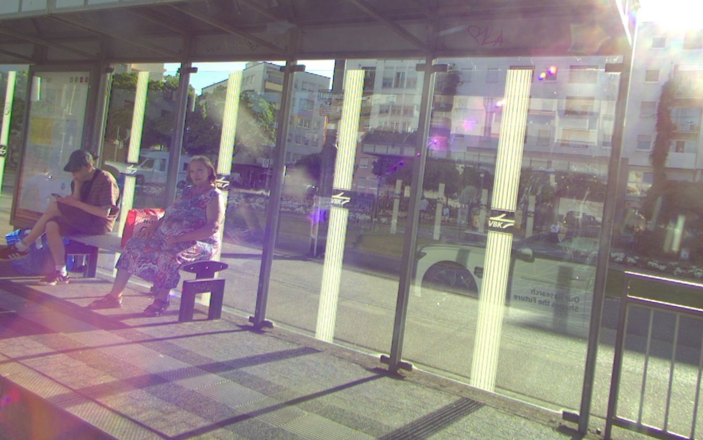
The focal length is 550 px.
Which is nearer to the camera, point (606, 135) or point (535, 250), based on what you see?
point (535, 250)

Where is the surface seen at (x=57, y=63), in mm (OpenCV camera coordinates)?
(-3481, -1790, 6462)

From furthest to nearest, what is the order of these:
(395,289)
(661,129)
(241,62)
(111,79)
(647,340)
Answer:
(661,129), (395,289), (647,340), (111,79), (241,62)

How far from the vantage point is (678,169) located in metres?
45.0

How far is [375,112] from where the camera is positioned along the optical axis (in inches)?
2326

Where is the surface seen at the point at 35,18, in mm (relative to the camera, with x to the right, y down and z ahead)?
(-2495, -1537, 4303)

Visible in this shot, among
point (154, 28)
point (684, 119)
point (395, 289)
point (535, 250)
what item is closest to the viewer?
point (154, 28)

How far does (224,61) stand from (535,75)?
2.80 m

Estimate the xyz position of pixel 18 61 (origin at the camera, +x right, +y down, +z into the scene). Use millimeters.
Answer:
(-4243, -1945, 6962)

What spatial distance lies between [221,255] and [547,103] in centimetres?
5076

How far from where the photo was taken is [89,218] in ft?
17.0

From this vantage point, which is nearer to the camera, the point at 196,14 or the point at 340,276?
the point at 196,14

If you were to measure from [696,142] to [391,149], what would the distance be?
29353 millimetres

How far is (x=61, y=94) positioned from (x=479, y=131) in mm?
50640

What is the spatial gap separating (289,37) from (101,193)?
2.35m

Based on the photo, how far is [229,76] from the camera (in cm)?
495

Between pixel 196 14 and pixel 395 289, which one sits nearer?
pixel 196 14

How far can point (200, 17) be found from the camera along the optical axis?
3.68 meters

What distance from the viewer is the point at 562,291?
430 inches

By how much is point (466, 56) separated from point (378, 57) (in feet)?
2.26

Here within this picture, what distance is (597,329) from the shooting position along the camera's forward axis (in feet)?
26.2

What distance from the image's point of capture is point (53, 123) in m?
6.21

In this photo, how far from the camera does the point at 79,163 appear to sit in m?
5.11
